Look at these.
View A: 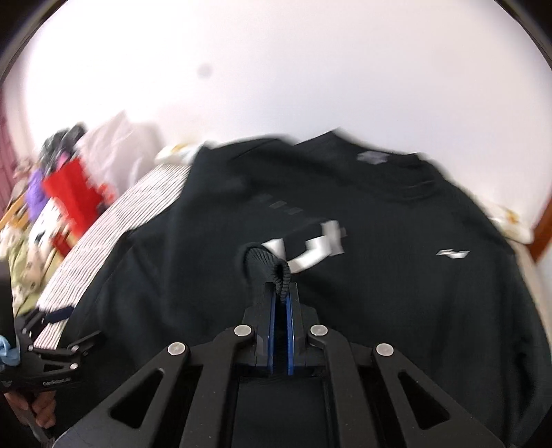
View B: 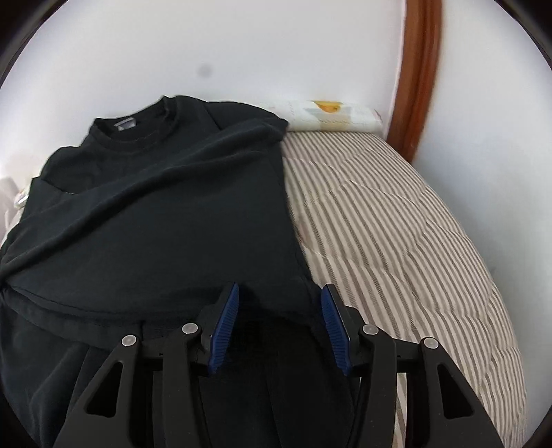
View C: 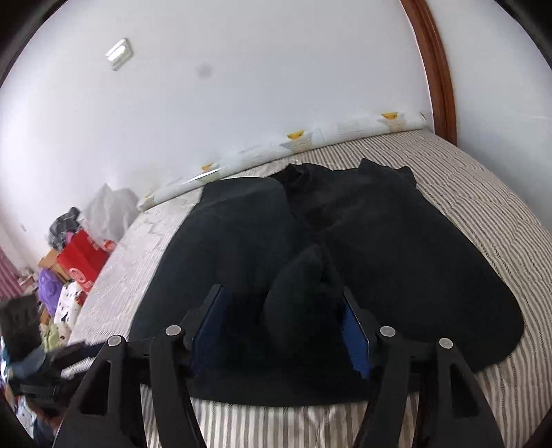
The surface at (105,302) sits 29.1 cm from the camera.
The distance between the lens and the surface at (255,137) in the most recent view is 52.3 cm.
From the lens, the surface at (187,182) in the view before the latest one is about 19.2 cm away.
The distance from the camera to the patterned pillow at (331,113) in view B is 31.5 cm.
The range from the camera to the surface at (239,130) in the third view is 51.5 cm.
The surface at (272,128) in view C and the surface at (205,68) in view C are 25.5 cm apart.
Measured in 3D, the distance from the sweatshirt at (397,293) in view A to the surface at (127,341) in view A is 31.6 cm.
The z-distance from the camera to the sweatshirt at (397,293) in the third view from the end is 21.9 cm.
